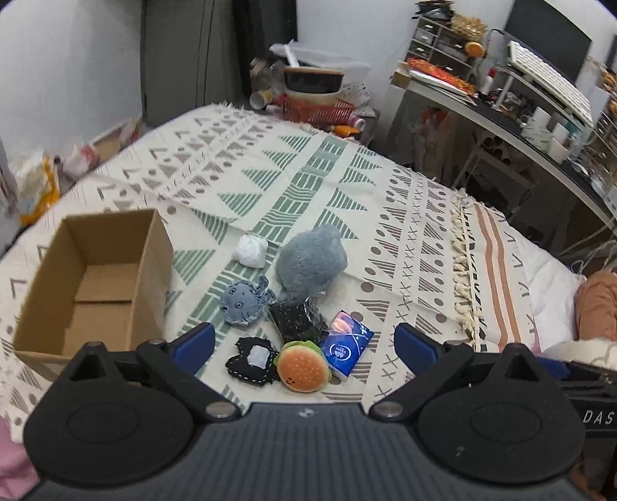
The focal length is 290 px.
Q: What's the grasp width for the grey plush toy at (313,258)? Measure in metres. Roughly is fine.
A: 0.09 m
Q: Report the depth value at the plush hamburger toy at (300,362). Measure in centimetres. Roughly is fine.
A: 27 cm
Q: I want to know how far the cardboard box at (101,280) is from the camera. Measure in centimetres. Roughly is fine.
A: 34 cm
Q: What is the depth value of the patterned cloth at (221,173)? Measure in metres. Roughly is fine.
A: 0.53 m
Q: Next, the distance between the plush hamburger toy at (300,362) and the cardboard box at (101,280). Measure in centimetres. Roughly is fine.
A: 30 cm
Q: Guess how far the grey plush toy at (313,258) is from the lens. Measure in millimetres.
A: 323 mm
